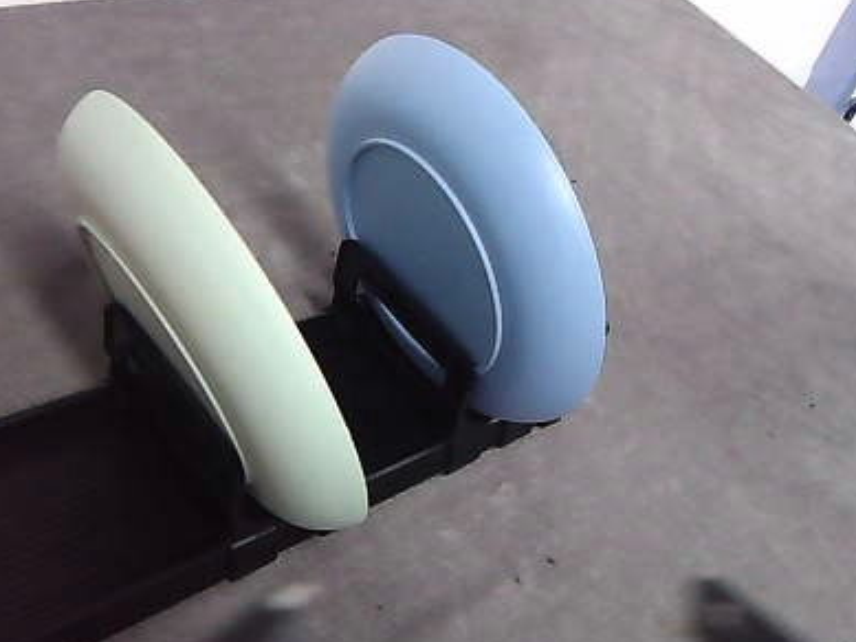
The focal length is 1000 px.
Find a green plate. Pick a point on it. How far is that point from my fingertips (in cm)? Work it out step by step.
Where the fingertips would meet: pixel (508, 614), depth ≈ 12.3 cm
Green plate: pixel (212, 335), depth ≈ 32.5 cm
Forward = object depth − fingertip depth = 32.5 − 12.3 = 20.2 cm
Right of the fingertips ≈ -9.5 cm
Down from the fingertips ≈ -4.2 cm
Total distance = √(forward² + right² + down²) = √(20.2² + (-9.5)² + (-4.2)²) = 22.7 cm
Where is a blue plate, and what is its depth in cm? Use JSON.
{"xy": [467, 225], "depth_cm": 41.1}
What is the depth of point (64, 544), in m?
0.431
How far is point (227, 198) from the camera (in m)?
0.626
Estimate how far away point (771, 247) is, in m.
0.790
